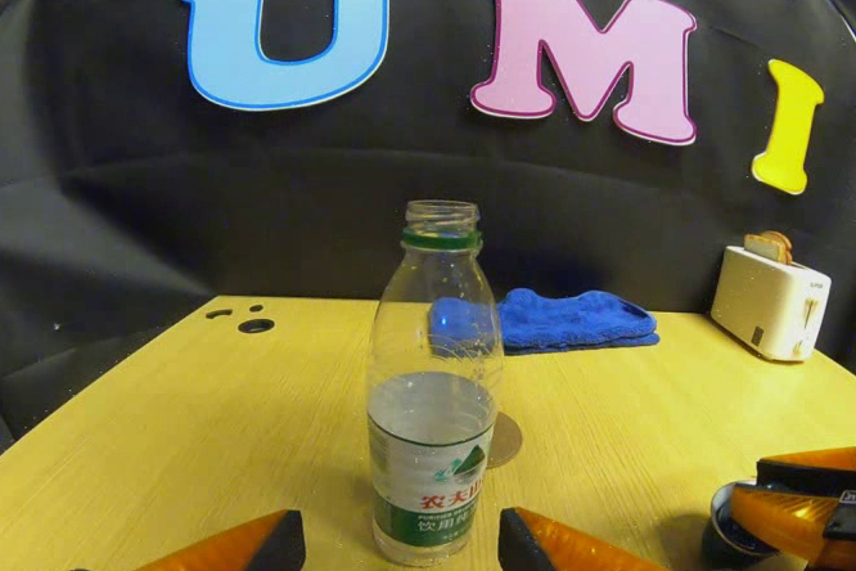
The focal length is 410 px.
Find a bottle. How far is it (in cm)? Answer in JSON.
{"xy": [436, 329], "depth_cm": 15.9}
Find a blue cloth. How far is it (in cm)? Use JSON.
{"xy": [590, 319], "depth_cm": 54.3}
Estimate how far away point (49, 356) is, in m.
0.548
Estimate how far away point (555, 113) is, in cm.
45.9
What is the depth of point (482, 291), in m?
0.164
